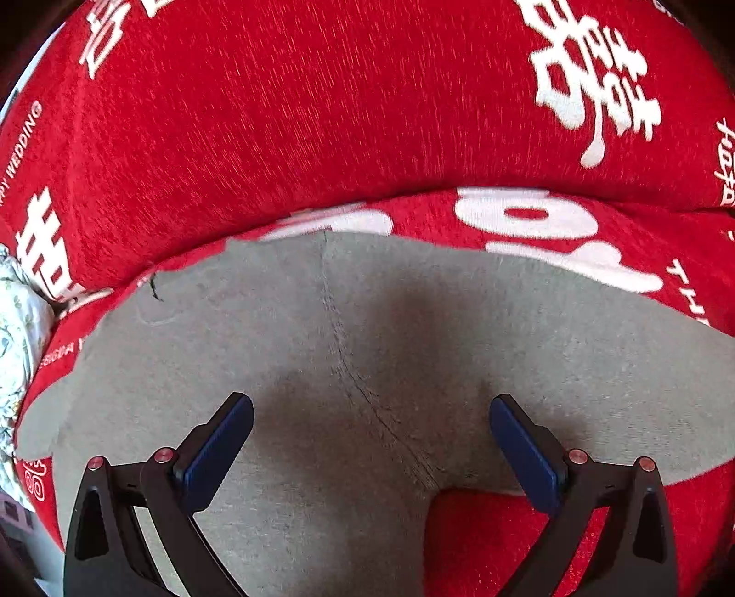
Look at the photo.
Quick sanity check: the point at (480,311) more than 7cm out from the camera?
yes
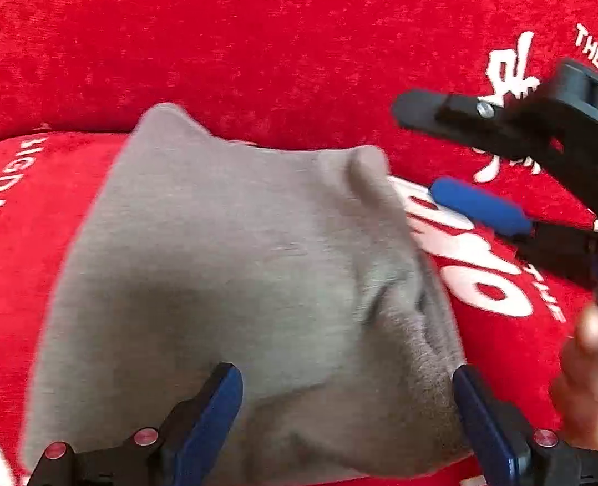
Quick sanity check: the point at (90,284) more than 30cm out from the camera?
no
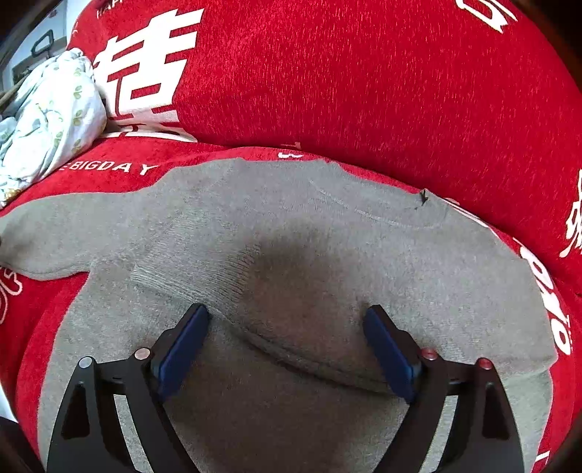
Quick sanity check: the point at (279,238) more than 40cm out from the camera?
no
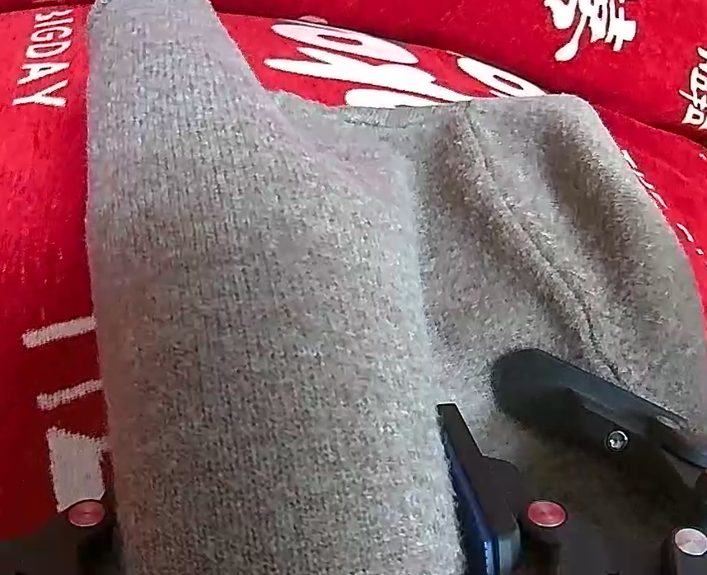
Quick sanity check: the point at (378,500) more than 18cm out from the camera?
no
